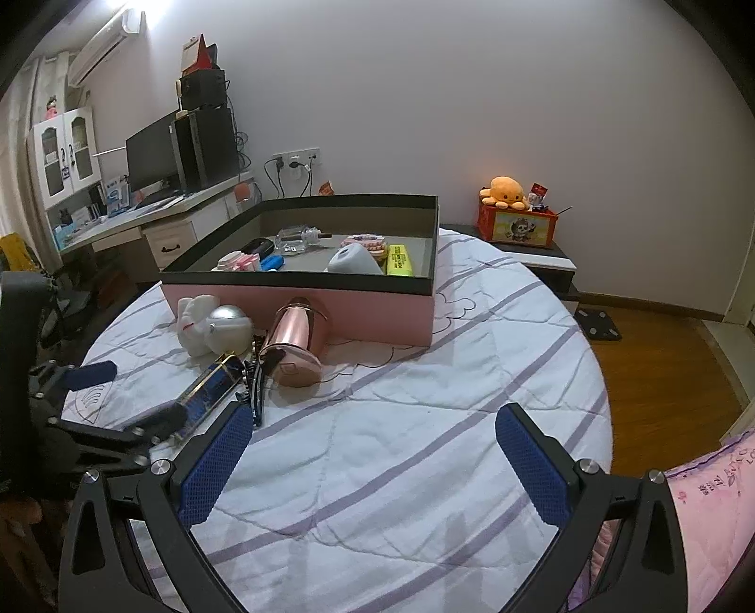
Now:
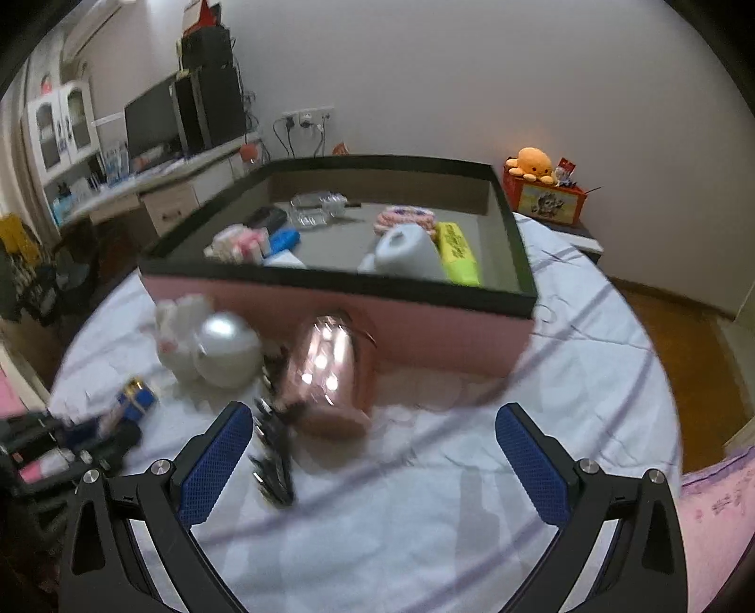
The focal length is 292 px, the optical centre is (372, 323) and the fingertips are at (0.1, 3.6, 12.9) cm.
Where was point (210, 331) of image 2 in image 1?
[217, 315]
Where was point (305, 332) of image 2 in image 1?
[280, 314]
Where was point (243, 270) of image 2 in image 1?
[240, 275]
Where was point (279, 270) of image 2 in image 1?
[264, 274]
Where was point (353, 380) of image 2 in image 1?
[308, 336]
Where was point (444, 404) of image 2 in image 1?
[376, 362]
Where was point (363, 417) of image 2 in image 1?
[315, 362]
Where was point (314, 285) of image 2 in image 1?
[287, 285]
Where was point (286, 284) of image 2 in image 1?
[269, 285]
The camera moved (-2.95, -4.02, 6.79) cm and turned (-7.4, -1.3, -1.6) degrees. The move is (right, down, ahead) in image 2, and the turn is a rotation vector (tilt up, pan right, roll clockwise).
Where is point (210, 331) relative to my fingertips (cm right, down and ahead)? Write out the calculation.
Match in image 1: (217, 315)
Lens distortion: large, but it mostly cancels out here
Without the rotation = (217, 315) rotated by (7.4, 1.3, 1.6) degrees = (224, 273)
Parallax in y = 273 - 331 = -58 px
Pixels from centre = 273 - 323 = -50 px
Depth = (focal length * move down - pixels from centre * move ahead) / parallax = (292 * (-4.02) - (-50) * 6.79) / (-58) = (-1173.84 - (-339.5)) / (-58) = -834.34 / (-58) = 14.4 cm
Right of the camera ≈ -9.0 cm
Down from the camera ≈ 0.4 cm
Offset = (right, down, depth) - fingertips = (-9.0, 0.4, 14.4) - (0.1, 3.6, 12.9) = (-9.1, -3.2, 1.5) cm
Is that point where the fingertips would close? no
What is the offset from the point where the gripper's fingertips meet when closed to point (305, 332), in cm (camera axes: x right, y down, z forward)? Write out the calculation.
Match in image 1: (280, 314)
Lens distortion: small
Without the rotation = (280, 314) rotated by (7.4, 1.3, 1.6) degrees = (287, 274)
Parallax in y = 274 - 332 = -58 px
Pixels from centre = 274 - 323 = -49 px
Depth = (focal length * move down - pixels from centre * move ahead) / parallax = (292 * (-4.02) - (-49) * 6.79) / (-58) = (-1173.84 - (-332.71)) / (-58) = -841.13 / (-58) = 14.5 cm
Right of the camera = (x - centre x) * depth / focal length = (305 - 372) * 14.5 / 292 = -3.3 cm
Down from the camera = (y - centre y) * depth / focal length = (332 - 323) * 14.5 / 292 = 0.4 cm
Offset = (right, down, depth) - fingertips = (-3.3, 0.4, 14.5) - (0.1, 3.6, 12.9) = (-3.4, -3.2, 1.6) cm
Is that point where the fingertips would close? no
